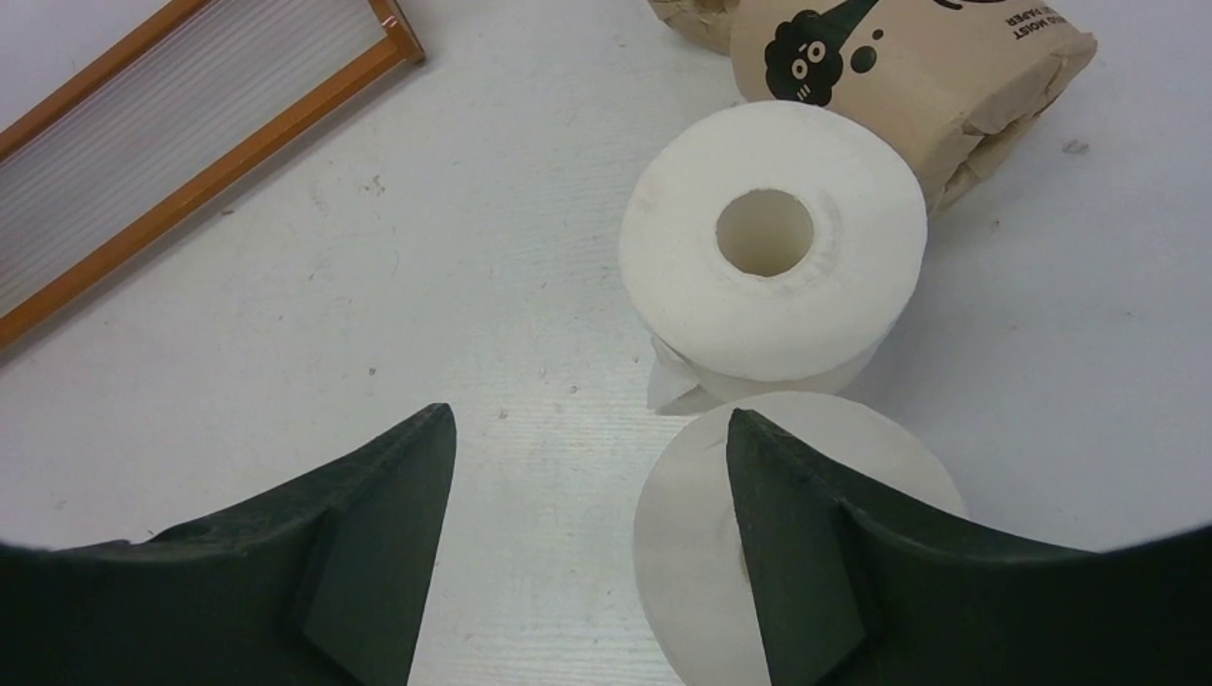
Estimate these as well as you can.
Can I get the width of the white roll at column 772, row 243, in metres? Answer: The white roll at column 772, row 243: about 0.109 m.
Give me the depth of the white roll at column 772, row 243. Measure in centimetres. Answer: Roughly 24.5 cm from the viewpoint.
